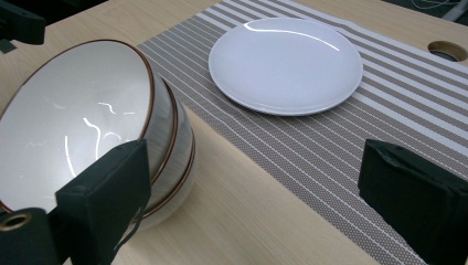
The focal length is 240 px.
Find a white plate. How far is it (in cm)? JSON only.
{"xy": [286, 63], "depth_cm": 33.1}
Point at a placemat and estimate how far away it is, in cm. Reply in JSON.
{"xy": [405, 109], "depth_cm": 28.1}
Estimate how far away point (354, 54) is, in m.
0.319
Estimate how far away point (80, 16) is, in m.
0.456
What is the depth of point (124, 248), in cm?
20.8
